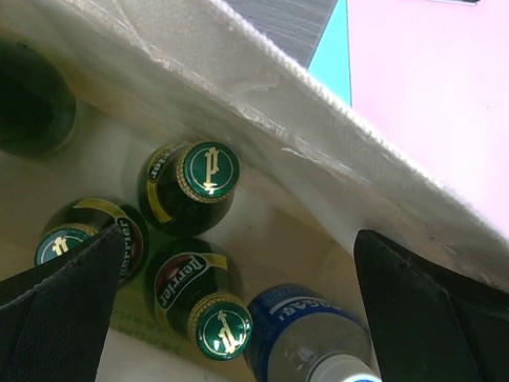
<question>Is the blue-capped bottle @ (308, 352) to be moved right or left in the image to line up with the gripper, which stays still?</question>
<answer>left</answer>
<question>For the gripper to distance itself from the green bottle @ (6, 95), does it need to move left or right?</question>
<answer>right</answer>
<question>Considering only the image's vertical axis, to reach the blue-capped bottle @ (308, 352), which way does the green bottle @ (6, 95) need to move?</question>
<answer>down</answer>
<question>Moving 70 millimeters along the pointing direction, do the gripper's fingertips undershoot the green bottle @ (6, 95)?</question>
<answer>yes</answer>
